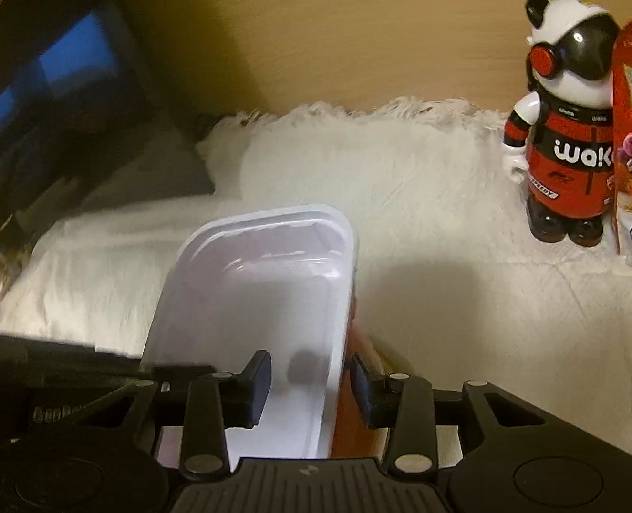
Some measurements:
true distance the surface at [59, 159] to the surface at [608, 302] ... 73.9 centimeters.
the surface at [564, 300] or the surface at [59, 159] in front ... The surface at [564, 300].
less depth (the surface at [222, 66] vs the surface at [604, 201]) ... The surface at [604, 201].
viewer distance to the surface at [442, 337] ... 30.7 centimeters.
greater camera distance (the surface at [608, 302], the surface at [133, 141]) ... The surface at [133, 141].
